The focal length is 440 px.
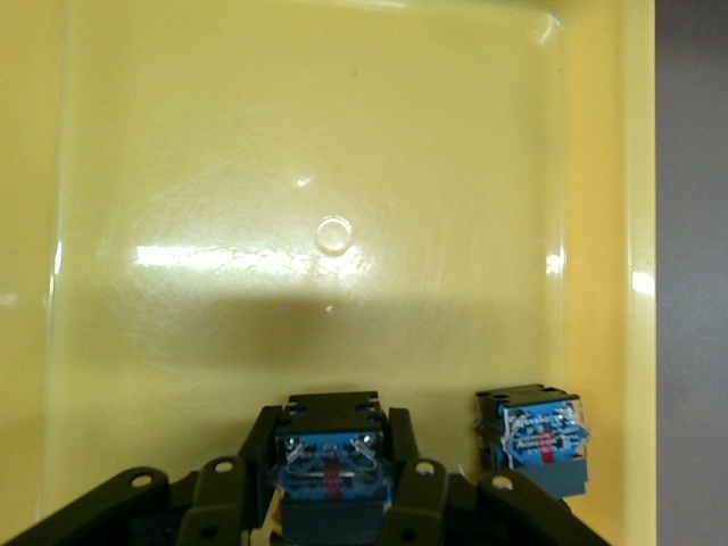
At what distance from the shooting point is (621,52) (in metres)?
0.185

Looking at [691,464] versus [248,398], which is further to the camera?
[691,464]

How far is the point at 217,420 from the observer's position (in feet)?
0.577

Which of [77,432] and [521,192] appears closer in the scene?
[77,432]

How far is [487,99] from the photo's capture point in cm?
20.3

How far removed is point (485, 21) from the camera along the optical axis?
0.205m

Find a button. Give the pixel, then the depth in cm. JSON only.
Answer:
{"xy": [330, 470], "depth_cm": 12.9}

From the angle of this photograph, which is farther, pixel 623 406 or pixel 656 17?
pixel 656 17

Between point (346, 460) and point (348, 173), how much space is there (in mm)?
115

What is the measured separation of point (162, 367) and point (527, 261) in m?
0.164

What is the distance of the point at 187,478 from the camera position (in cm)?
12.0

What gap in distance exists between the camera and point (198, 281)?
0.579ft

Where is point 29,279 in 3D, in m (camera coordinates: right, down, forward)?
(-0.122, 0.002, 0.157)

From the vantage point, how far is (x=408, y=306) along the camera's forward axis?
192mm

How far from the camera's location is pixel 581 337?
0.654 ft

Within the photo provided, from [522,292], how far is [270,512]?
0.454ft

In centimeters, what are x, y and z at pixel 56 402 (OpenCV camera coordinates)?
(-11.7, 4.8, 16.4)

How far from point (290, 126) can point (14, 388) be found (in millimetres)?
141
